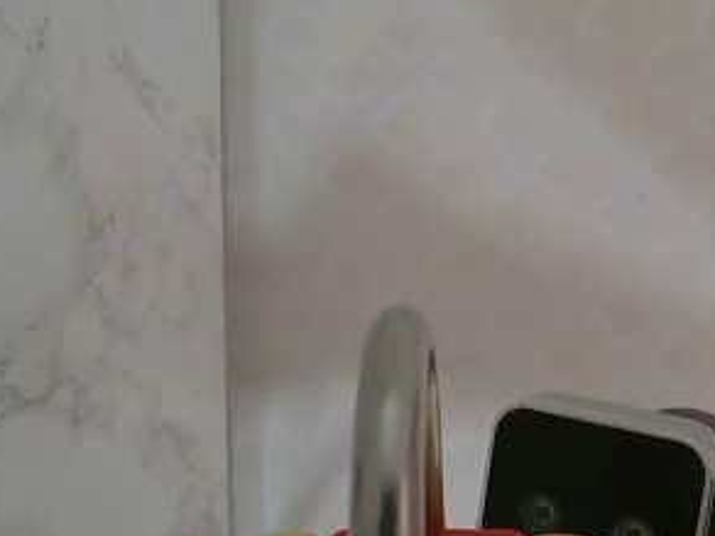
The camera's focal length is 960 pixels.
### is pixel (652, 309) more distant from the lens than pixel (405, 483)
(Y/N)
Y.

### Does pixel (571, 307) sit beyond the 100 cm mark from the camera? (Y/N)
N.

### Estimate the distance between the camera and pixel (623, 118). (Unit: centimeters) Round it.
The distance between the lens and pixel (623, 118) is 65 cm.

### distance from camera to pixel (285, 62)? (Unit: centimeters) Round it.
The distance between the lens and pixel (285, 62) is 67 cm.

### What depth does the camera see pixel (659, 113) at? (Unit: centimeters) Round it.
Measured from the camera, pixel (659, 113) is 65 cm away.

### How much distance separates the camera from pixel (157, 216)? (Unit: centimeters) Round it.
Judging by eye, pixel (157, 216) is 48 cm from the camera.

